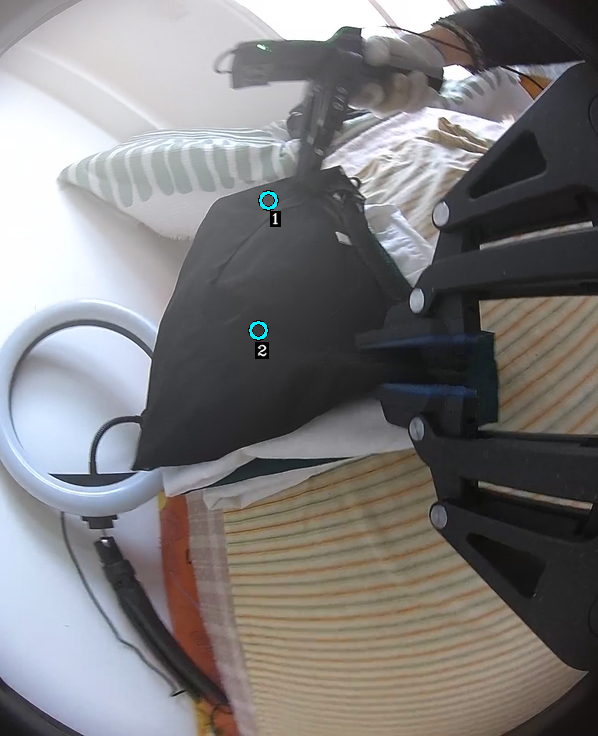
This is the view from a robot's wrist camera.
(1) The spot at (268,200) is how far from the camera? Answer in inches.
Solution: Approximately 8.6 in.
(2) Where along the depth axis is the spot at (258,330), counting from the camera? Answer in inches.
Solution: Approximately 5.8 in.
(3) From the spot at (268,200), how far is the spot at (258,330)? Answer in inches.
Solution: Approximately 5.8 in.
